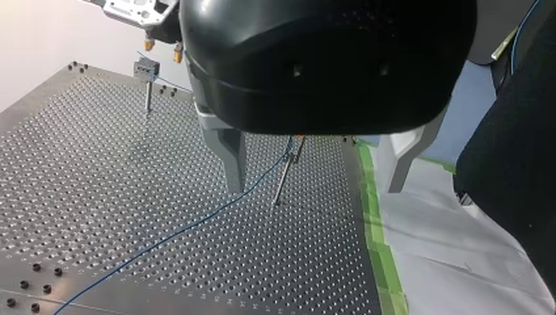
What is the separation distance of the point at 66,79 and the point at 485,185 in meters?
1.106

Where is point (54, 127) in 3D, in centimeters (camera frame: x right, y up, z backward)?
(-47.4, 8.7, -83.1)

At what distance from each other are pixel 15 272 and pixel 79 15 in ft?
3.946

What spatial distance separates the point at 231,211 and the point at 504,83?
3.783ft

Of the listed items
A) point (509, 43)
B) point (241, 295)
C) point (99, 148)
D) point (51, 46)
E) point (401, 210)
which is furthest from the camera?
point (51, 46)

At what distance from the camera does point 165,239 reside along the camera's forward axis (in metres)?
0.628

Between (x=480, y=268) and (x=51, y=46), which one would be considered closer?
(x=480, y=268)

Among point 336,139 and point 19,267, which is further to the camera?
point 336,139

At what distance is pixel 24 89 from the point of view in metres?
1.632

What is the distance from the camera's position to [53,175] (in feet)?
2.358

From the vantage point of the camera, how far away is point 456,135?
133.2 cm

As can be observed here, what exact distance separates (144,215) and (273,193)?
0.271 meters

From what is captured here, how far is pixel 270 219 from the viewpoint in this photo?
78.2 centimetres

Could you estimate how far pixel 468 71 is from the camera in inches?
58.12

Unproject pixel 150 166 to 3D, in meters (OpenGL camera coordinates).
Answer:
(-0.270, 0.008, -0.815)

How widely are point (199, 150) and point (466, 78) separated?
1059 millimetres

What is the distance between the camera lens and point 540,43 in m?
0.936

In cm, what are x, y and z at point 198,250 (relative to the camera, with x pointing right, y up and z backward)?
(-14.1, -13.5, -67.0)

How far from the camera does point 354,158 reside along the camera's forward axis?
1077mm

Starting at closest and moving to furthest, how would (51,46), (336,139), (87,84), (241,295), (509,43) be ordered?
(241,295), (87,84), (336,139), (509,43), (51,46)

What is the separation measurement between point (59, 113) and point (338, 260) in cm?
67.4

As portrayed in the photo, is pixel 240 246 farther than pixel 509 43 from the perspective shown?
No

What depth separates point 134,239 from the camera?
25.69 inches
